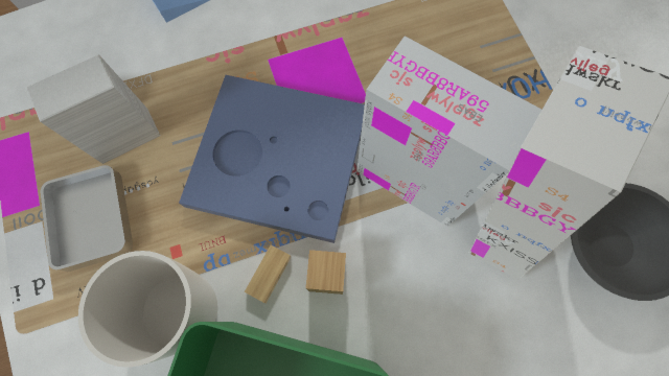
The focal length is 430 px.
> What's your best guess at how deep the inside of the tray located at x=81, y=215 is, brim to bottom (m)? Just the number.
0.013
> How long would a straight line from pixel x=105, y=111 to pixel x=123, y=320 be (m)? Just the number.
0.173
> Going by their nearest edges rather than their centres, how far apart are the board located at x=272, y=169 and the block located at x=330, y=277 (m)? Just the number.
0.014
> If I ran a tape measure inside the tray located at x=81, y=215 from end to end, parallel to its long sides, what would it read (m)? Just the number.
0.081
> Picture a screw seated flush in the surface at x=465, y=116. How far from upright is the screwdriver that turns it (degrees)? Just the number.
0
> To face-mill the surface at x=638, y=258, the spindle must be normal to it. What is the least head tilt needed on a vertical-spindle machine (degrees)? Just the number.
34
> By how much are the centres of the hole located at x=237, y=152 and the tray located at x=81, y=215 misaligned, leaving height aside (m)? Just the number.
0.151
